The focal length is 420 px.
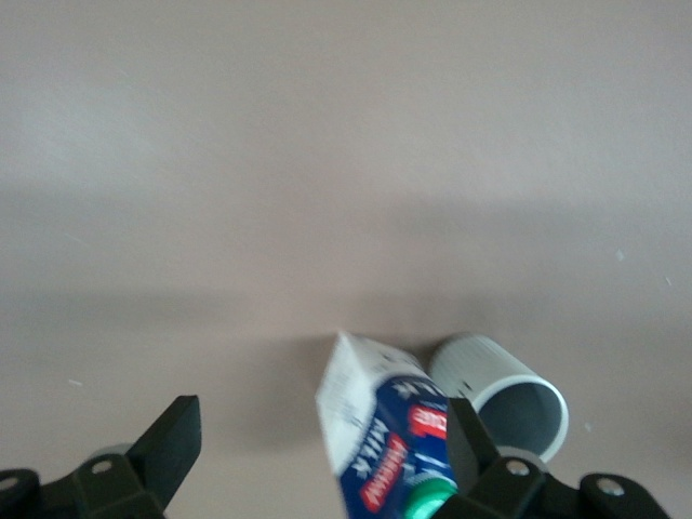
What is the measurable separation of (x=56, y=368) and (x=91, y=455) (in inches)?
3.53

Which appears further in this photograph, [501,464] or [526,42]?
[526,42]

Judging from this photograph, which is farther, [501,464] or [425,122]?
[425,122]

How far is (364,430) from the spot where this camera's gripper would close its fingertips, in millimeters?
131

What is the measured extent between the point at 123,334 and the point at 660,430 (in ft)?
1.821

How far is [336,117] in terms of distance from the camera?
34.8 cm

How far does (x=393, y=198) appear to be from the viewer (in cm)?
36.7

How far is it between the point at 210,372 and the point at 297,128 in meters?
0.229

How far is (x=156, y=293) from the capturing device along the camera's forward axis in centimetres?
35.9

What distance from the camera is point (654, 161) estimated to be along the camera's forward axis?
38.9cm

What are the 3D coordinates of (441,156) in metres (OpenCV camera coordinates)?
(0.080, -0.094, 0.365)

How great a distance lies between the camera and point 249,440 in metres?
0.398

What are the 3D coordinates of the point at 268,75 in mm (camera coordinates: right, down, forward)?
(-65, -152, 335)

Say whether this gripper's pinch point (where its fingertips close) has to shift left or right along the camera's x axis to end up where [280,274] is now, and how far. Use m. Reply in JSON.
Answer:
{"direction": "left", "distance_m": 0.050}

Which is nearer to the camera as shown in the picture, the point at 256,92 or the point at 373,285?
the point at 256,92

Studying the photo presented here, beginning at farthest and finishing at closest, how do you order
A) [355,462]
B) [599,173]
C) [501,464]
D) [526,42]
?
[599,173]
[526,42]
[355,462]
[501,464]

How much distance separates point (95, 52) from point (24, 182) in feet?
0.383

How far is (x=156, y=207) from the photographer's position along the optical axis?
1.132 ft

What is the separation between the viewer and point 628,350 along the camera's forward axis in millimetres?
427

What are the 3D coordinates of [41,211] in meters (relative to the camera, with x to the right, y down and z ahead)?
(-0.249, -0.043, 0.335)

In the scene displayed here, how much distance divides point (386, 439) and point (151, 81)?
12.40 inches

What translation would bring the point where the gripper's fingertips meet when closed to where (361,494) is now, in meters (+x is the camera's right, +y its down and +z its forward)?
(0.018, 0.083, 0.099)

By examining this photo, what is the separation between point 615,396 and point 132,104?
53.4 cm

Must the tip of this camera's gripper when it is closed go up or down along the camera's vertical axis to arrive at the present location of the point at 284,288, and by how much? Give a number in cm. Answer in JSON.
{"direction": "up", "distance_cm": 4.1}

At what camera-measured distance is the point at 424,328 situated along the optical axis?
0.395m

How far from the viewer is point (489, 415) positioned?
1.280 ft

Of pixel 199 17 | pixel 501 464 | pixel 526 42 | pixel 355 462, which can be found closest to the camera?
pixel 501 464
